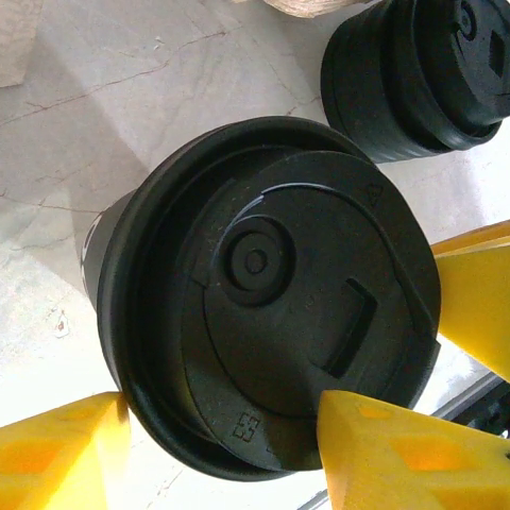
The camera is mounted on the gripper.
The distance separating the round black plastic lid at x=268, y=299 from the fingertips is 1.1 in.
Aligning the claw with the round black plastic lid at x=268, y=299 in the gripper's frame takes 0.4 in to the right and 1.1 in up.
